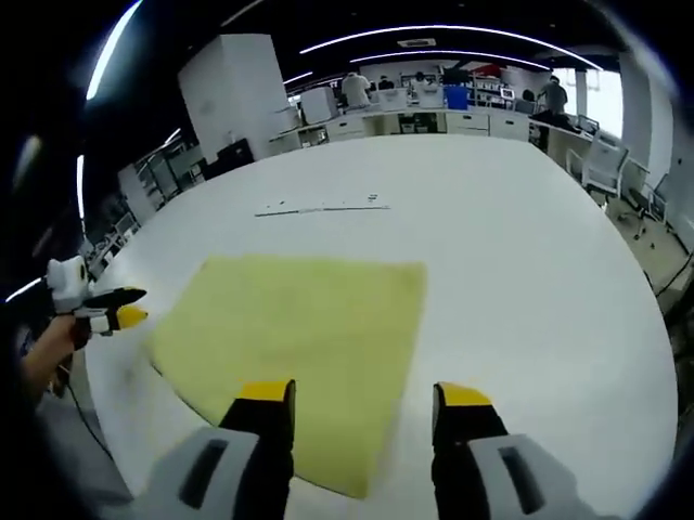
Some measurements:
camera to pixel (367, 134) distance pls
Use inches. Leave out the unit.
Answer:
75.3
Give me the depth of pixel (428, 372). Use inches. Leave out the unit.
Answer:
6.3
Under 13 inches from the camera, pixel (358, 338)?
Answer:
yep
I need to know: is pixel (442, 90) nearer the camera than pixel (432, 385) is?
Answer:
nope
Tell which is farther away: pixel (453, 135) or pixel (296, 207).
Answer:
pixel (453, 135)
